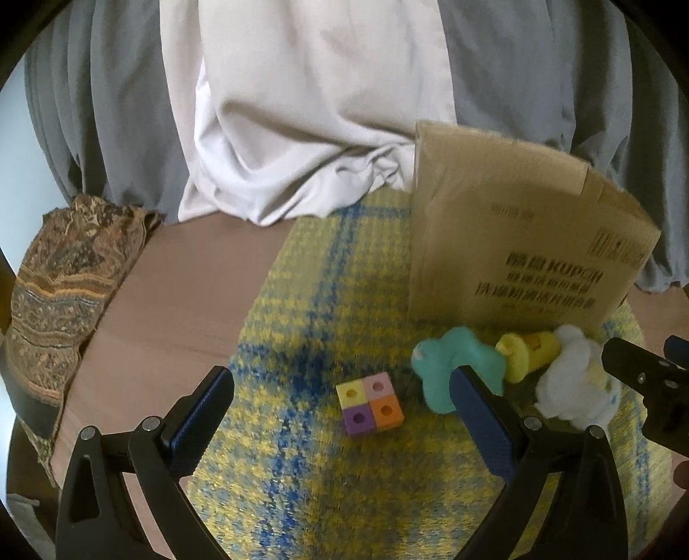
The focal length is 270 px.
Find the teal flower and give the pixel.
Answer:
[452,365]

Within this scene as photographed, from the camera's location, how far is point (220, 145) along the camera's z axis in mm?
296

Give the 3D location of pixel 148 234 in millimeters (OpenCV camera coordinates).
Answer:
(-396, -119, 429)

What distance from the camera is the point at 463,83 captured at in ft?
0.992

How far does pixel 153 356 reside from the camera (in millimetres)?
239

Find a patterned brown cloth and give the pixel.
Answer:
(65,275)

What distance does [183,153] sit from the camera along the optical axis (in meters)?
0.392

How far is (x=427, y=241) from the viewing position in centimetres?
17.5

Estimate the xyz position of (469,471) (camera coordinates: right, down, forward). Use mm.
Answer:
(92, 130, 144)

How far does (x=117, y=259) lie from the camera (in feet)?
1.218

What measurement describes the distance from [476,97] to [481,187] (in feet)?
1.122

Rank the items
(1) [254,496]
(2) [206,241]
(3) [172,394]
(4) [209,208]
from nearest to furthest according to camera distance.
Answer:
(1) [254,496]
(3) [172,394]
(2) [206,241]
(4) [209,208]

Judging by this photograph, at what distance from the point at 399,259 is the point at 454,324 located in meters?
0.110

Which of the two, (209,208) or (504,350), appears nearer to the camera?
(504,350)

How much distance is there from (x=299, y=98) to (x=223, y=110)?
0.098 metres

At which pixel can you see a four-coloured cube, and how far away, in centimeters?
(370, 404), 17.5 centimeters

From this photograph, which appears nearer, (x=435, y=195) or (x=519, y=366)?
(x=435, y=195)

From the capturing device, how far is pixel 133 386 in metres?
0.211

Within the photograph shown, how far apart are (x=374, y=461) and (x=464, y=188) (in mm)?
191

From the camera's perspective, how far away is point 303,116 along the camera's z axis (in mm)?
296
